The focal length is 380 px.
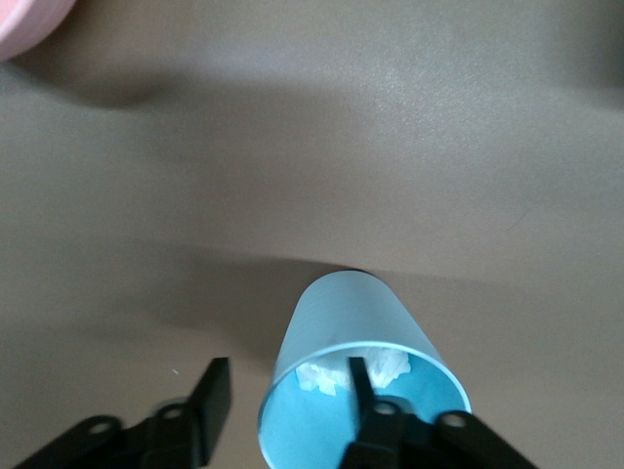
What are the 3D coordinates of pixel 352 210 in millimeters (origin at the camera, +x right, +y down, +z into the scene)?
(20, -12, 189)

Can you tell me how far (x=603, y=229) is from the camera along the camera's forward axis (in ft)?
0.624

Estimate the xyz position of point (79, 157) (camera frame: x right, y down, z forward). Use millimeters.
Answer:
(-113, -37, 183)

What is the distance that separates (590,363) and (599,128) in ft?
0.440

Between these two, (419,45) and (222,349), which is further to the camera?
(222,349)

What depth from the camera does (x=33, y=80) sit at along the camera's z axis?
0.172 metres

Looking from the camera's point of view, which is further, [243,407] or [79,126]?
[243,407]

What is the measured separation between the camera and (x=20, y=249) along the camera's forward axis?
7.82 inches

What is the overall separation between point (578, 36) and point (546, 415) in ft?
0.688

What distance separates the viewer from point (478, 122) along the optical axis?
17.5cm

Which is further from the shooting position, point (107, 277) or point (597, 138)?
point (107, 277)

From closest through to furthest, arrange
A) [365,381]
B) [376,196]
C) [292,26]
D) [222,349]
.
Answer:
[365,381] < [292,26] < [376,196] < [222,349]

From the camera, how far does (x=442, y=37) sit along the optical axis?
164 millimetres

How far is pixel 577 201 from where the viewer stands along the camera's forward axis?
0.186 metres

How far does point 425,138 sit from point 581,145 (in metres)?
0.075

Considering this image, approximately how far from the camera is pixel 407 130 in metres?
0.176

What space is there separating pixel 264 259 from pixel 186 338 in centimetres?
6.7

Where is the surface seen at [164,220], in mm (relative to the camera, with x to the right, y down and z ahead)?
(-75, -7, 192)

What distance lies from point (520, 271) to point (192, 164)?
0.177m

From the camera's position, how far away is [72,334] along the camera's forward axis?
0.704 ft

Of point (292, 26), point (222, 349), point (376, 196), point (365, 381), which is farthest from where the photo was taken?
point (222, 349)

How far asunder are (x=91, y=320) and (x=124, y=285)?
0.032 meters

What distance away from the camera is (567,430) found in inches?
9.11
